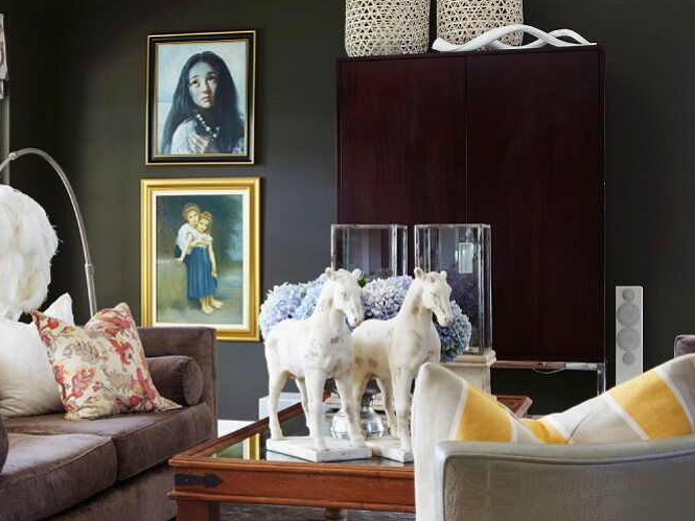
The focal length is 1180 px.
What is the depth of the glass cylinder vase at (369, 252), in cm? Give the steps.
Opposite edges: (330, 252), (407, 252)
Actual size ≈ 33.6 cm
Size in pixels = 407 - 330 = 77 px
Distance = focal length * actual size / size in pixels = 1180 * 33.6 / 77 = 514.9 cm
